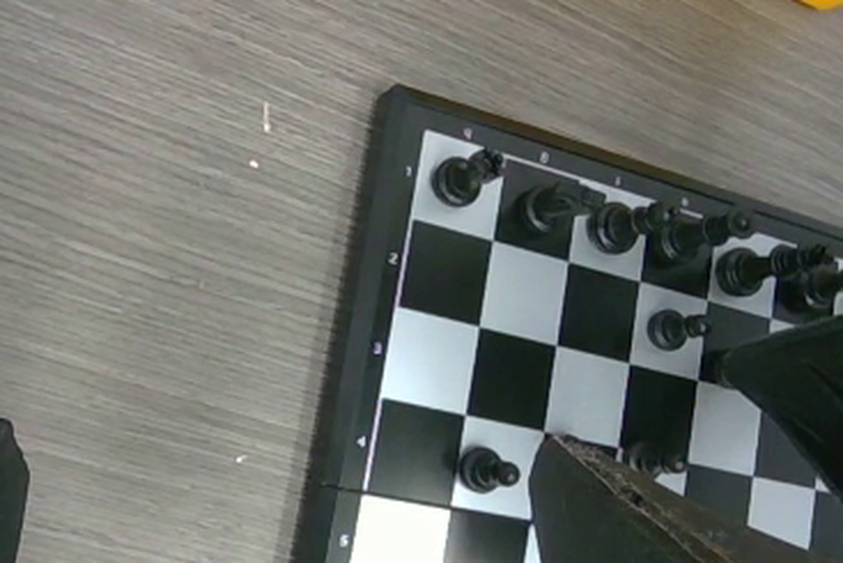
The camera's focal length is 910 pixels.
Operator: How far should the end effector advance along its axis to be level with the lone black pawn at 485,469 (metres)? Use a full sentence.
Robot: The approach depth from the fingertips to the lone black pawn at 485,469 is about 0.08 m.
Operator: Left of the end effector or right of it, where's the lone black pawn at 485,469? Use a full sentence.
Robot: With the gripper as reference, the lone black pawn at 485,469 sits to the right.
